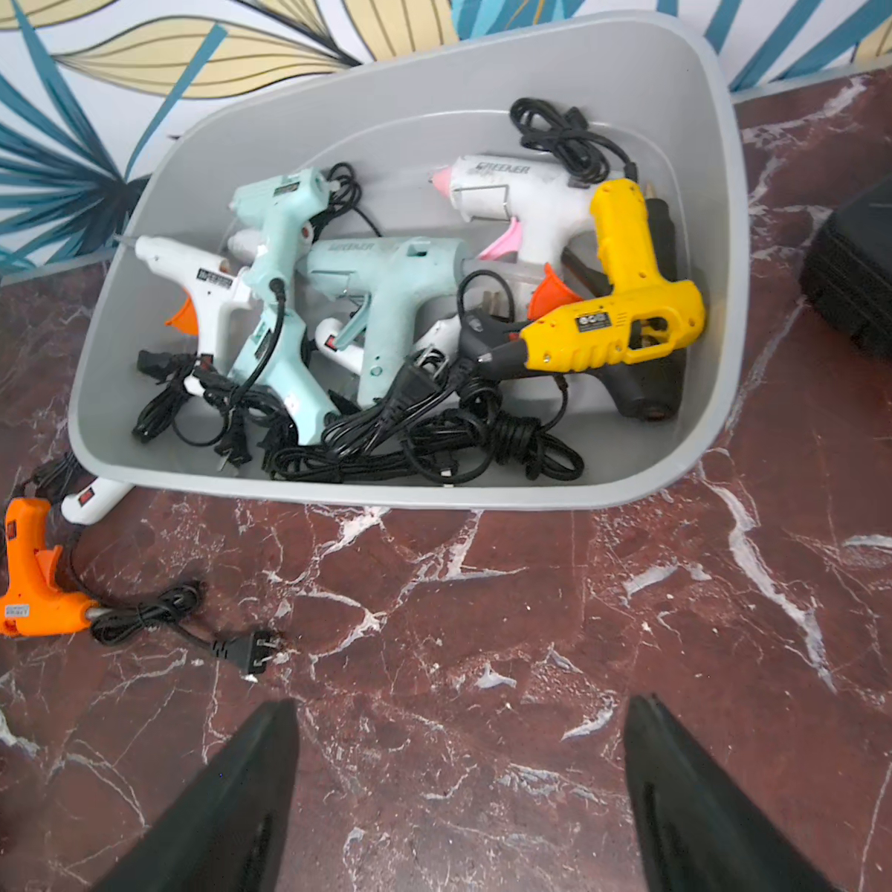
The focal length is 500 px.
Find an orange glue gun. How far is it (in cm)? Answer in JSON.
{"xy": [40, 608], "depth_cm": 41.5}
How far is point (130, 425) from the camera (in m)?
0.413
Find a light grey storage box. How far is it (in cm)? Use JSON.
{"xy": [397, 116], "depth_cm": 42.9}
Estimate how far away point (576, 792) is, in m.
0.283
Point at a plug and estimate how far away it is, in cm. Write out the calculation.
Pixel: (248, 652)
Endpoints: (225, 660), (281, 645)
Size in pixels = √((281 − 225)² + (660 − 645)²) = 58 px
True size ≈ 4.0 cm
Distance from the camera = focal length × true size ÷ size in pixels = 500 × 4.0 ÷ 58 = 34.5 cm
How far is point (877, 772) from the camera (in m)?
0.248
